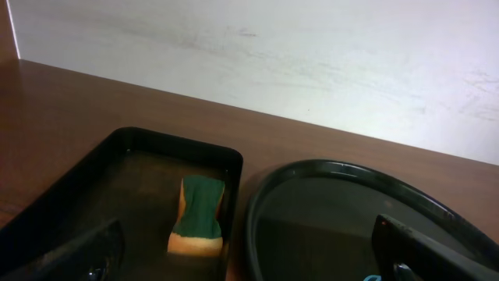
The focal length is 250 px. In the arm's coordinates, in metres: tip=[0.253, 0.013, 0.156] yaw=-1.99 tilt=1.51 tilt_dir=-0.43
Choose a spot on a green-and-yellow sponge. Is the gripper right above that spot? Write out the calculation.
Green-and-yellow sponge: at (198, 215)
Where the gripper would land: below the image
Error right in the image ≈ -0.026 m
Error up in the image ≈ 0.133 m
Image right, in the arm's axes = (cos(yaw), sin(yaw)) = (cos(-1.99), sin(-1.99)) = (-0.407, -0.913)
Image up, in the arm's axes = (-sin(yaw), cos(yaw)) = (0.913, -0.407)
Move = error right × image right + error up × image up = -0.026 × (-0.407, -0.913) + 0.133 × (0.913, -0.407) = (0.132, -0.030) m
New position = tip + move = (0.253, 0.013) + (0.132, -0.030) = (0.385, -0.017) m
Length of the move = √(0.132² + (-0.030)²) = 0.135 m
Lined up (within 0.02 m)? 0.135 ≥ 0.02, so no
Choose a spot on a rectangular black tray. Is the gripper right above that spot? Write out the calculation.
Rectangular black tray: at (175, 140)
Where the gripper would land: below the image
Error right in the image ≈ -0.083 m
Error up in the image ≈ 0.258 m
Image right, in the arm's axes = (cos(yaw), sin(yaw)) = (cos(-1.99), sin(-1.99)) = (-0.407, -0.913)
Image up, in the arm's axes = (-sin(yaw), cos(yaw)) = (0.913, -0.407)
Move = error right × image right + error up × image up = -0.083 × (-0.407, -0.913) + 0.258 × (0.913, -0.407) = (0.269, -0.029) m
New position = tip + move = (0.253, 0.013) + (0.269, -0.029) = (0.522, -0.016) m
Length of the move = √(0.269² + (-0.029)²) = 0.271 m
Lined up (within 0.02 m)? 0.271 ≥ 0.02, so no
